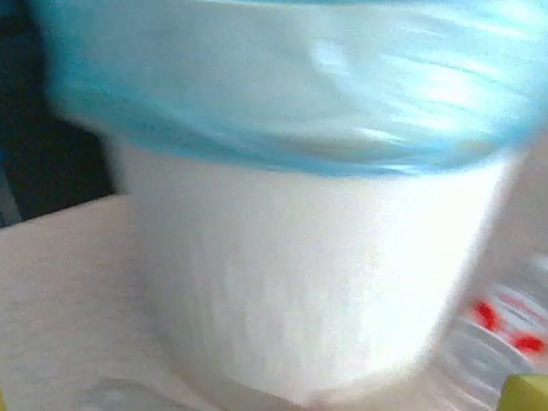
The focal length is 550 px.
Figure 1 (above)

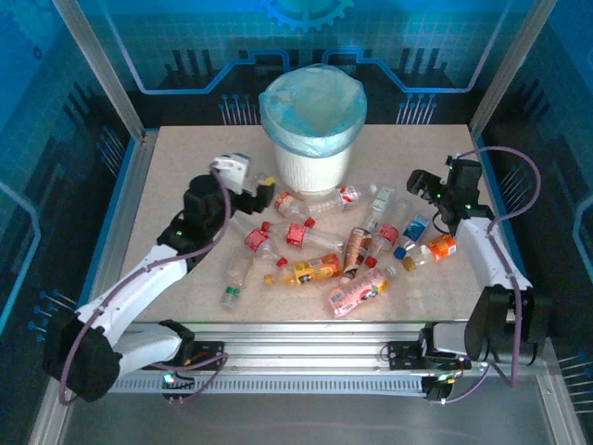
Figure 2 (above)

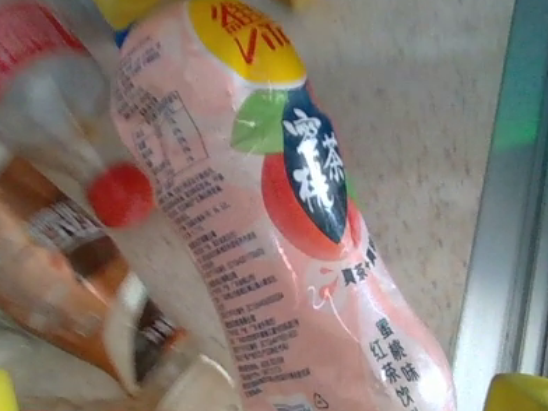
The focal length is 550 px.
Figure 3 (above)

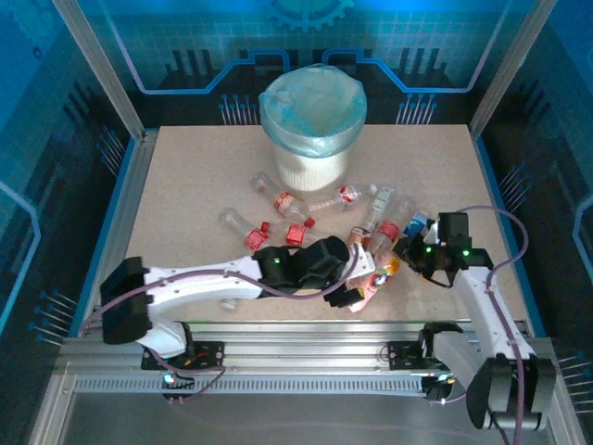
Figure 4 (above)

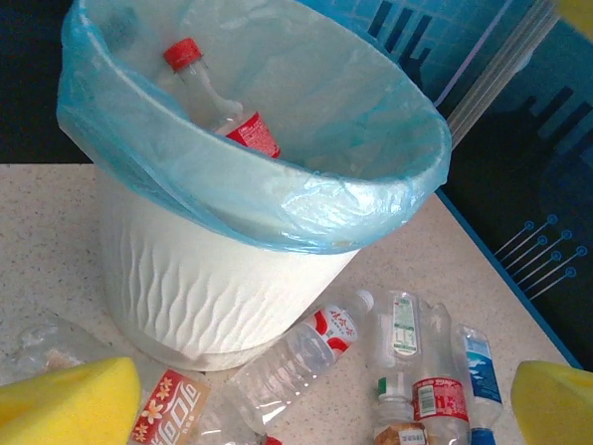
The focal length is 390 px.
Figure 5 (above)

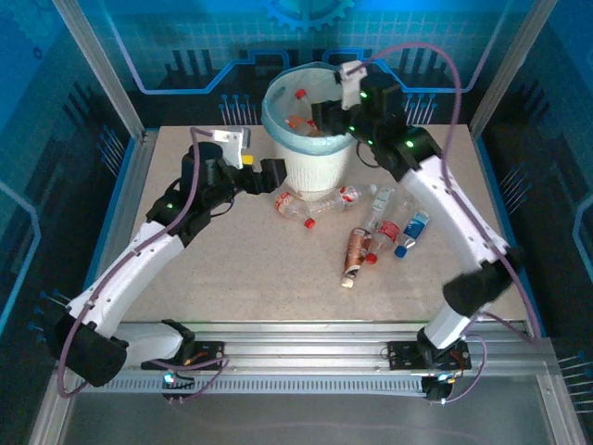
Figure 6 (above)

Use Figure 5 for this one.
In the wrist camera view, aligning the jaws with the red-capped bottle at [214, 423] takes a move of 96 millimeters left and 227 millimeters down.
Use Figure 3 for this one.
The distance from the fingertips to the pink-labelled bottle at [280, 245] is 69 millimeters.
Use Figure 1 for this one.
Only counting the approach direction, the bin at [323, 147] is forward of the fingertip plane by 121 millimeters.
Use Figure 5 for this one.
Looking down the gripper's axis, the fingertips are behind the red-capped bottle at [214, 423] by 159 millimeters.
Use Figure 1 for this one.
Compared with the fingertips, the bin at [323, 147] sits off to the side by 28 millimeters right.
